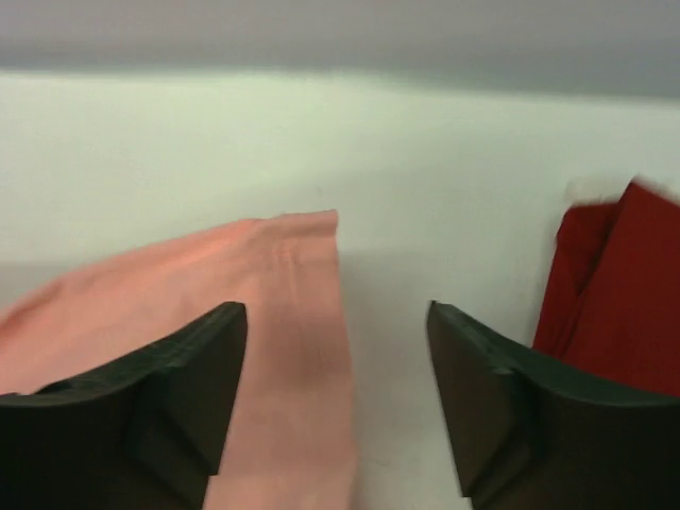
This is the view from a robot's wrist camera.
Of the spot at pixel column 40, row 336 and the spot at pixel column 369, row 58, the shallower in depth is the spot at pixel column 40, row 336.
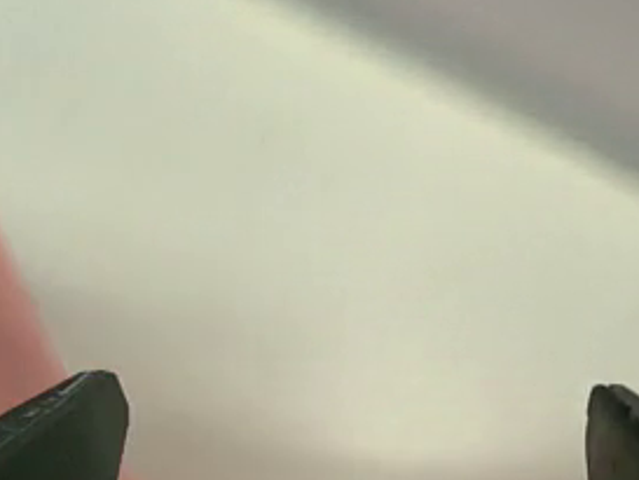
Of the spot at pixel column 284, row 279 and the spot at pixel column 591, row 242, the shallower in depth is the spot at pixel column 284, row 279.
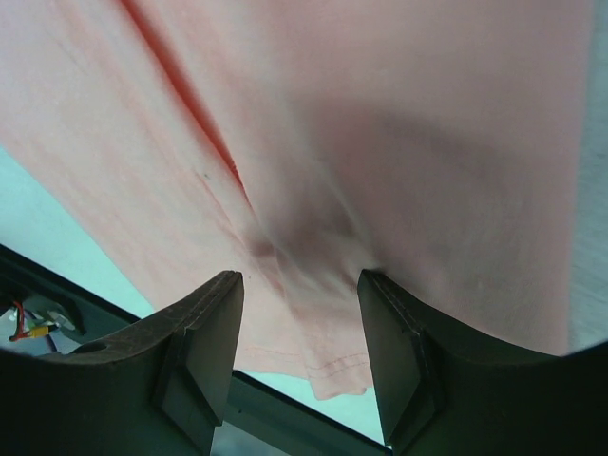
Of the spot at pixel column 58, row 285 and the spot at pixel column 140, row 165, the shallower in depth is the spot at pixel column 140, row 165.
